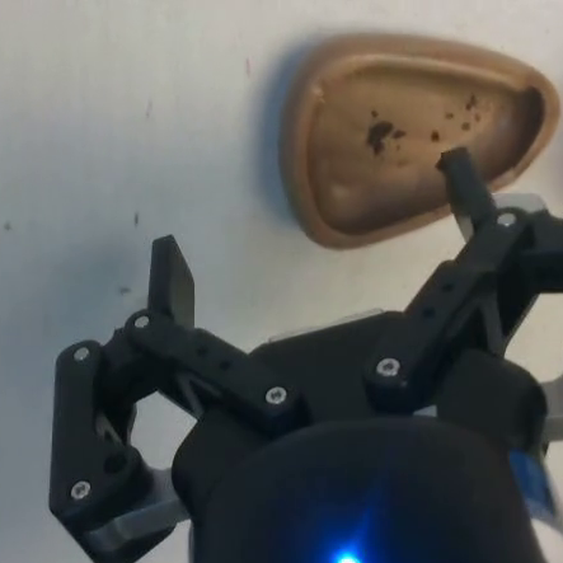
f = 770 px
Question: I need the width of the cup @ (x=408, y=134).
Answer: roughly 2.7 inches

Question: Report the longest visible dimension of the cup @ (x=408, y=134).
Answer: roughly 3.9 inches

